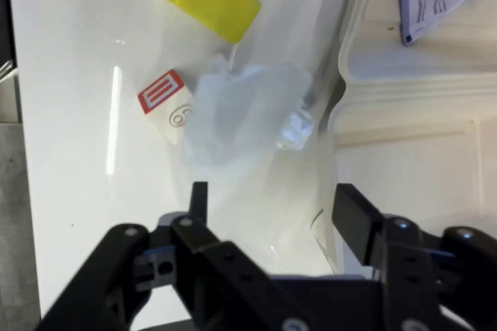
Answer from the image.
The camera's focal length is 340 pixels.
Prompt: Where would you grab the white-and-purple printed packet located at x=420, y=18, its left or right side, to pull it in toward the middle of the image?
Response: left

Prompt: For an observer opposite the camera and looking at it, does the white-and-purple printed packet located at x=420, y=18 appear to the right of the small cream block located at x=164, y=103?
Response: no

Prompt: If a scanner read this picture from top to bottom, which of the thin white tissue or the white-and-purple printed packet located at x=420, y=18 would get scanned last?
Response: the thin white tissue

